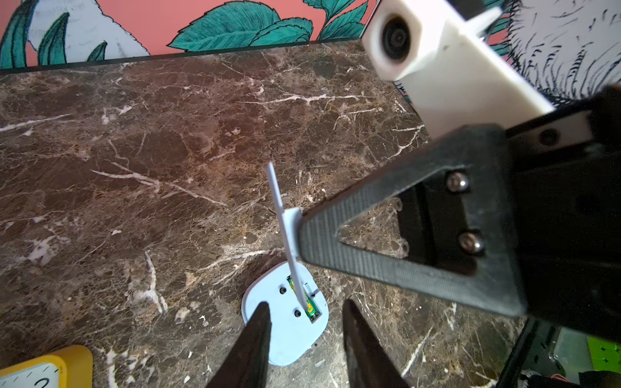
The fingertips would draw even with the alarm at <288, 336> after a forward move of 8.4 centimeters.
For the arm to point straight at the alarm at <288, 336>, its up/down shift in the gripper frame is 15.9 centimeters down.
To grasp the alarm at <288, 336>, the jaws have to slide left.
